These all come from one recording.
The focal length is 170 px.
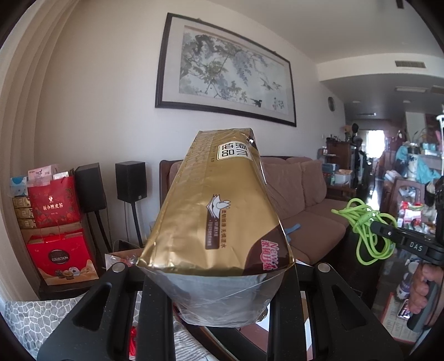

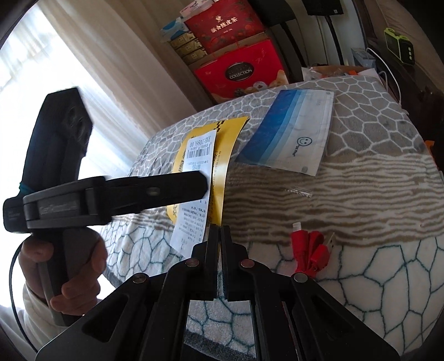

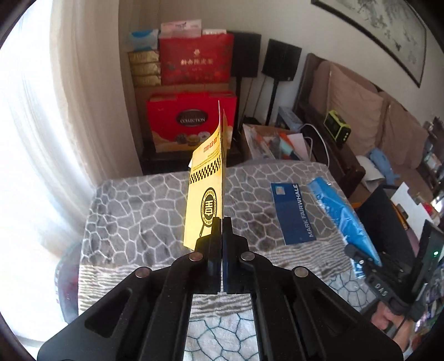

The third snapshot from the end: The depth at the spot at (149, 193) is 111.8 cm.
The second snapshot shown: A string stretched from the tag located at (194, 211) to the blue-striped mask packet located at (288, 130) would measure 14.4 cm.
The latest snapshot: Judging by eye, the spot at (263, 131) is 76.8 cm from the camera.
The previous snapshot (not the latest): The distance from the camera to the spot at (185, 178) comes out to 10.7 cm.
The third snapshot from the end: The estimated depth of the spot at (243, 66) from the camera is 142.4 cm.
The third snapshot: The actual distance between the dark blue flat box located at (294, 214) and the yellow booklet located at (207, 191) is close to 23.3 cm.
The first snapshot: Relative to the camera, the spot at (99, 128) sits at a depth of 86.3 cm.
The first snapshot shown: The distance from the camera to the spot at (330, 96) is 268.7 cm.
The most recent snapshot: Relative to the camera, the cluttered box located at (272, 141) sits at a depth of 74.1 cm.
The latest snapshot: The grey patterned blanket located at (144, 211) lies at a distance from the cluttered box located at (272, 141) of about 62.8 cm.
